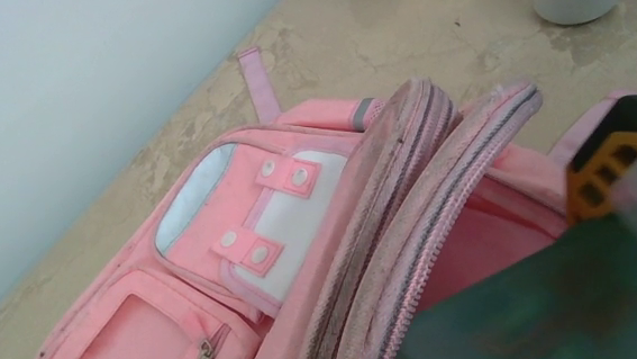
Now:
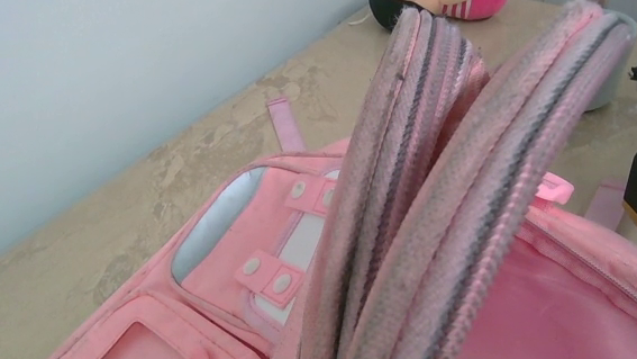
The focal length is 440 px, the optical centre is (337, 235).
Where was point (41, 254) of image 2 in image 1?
[48, 286]
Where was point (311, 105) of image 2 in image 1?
[289, 72]
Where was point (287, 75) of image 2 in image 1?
[257, 45]
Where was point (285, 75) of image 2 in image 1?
[256, 45]
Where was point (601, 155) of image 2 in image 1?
[614, 69]
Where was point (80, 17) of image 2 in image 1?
[22, 28]
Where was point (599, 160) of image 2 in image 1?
[612, 75]
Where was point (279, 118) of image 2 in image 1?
[258, 94]
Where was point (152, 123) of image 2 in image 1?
[128, 125]
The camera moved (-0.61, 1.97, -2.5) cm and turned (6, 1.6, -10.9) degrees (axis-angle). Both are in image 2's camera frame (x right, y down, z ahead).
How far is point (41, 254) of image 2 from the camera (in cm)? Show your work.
Match in image 1: (48, 286)
Lens distortion: small
With the camera's turn undone = (48, 286) rotated by (-6, -1.6, 10.9) degrees = (18, 276)
Shift in x = 18 - 41 = -23 px
Pixels from centre = 18 - 337 = -319 px
Depth = (focal length · move right - pixels from centre · move ahead) / shift = (440 · (-0.61) - (-319) · (-2.5)) / (-23) = (-268.4 - 797.5) / (-23) = -1065.9 / (-23) = 46.3 cm
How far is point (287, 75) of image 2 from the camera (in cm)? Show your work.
Match in image 1: (257, 45)
Lens distortion: small
With the camera's turn undone = (257, 45) rotated by (-6, -1.6, 10.9) degrees = (280, 84)
Shift in y = 84 - 75 = 9 px, too small to triangulate
Depth by eye ≈ 58.4 cm
